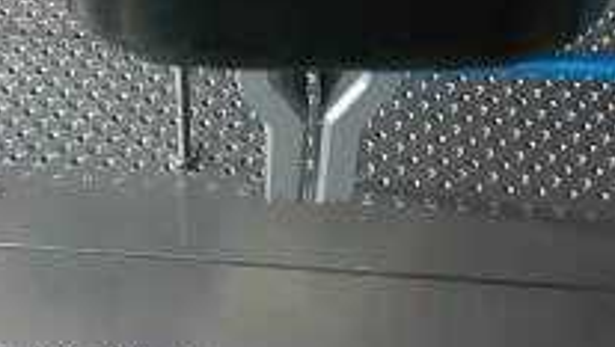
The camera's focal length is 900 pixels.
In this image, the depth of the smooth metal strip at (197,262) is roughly 21.3 in.
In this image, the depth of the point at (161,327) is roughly 20.1 in.
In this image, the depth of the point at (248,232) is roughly 21.9 in.
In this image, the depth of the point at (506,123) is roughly 24.9 in.
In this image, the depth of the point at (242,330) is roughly 20.3 in.
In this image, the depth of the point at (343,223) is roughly 22.3 in.
